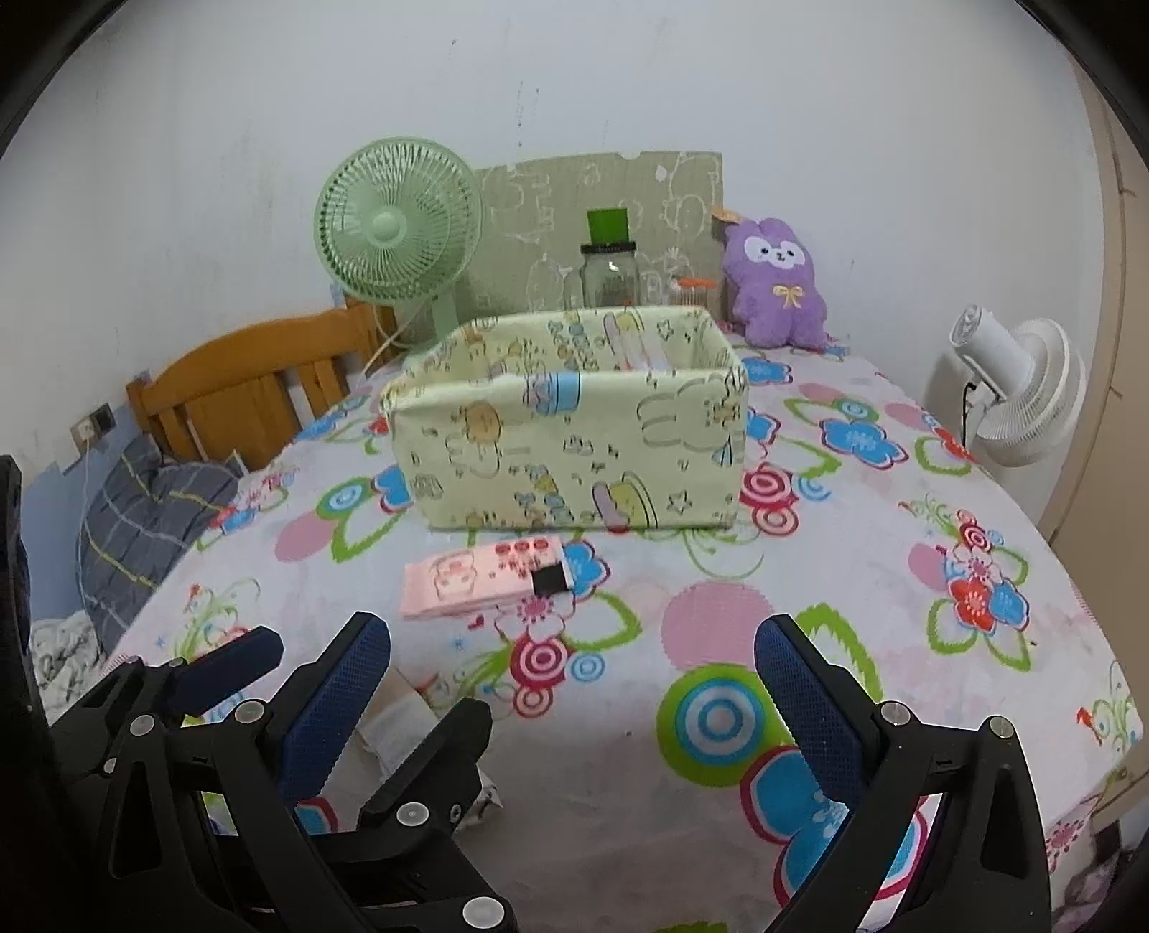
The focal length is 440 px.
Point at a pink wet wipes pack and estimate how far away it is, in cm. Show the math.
Location: (460, 581)
Edges: (403, 595), (564, 558)
Apparent size = sqrt((564 - 403)^2 + (595 - 558)^2) = 165 px
Actual size ≈ 9.1 cm
Depth = focal length * actual size / apparent size = 440 * 9.1 / 165 = 24.3 cm
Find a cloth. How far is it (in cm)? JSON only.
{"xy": [660, 795], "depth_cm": 13.2}
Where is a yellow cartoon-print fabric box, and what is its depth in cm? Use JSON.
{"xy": [592, 416], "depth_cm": 21.2}
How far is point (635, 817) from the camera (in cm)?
12.6
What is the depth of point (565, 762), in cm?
14.9
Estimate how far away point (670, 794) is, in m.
0.13
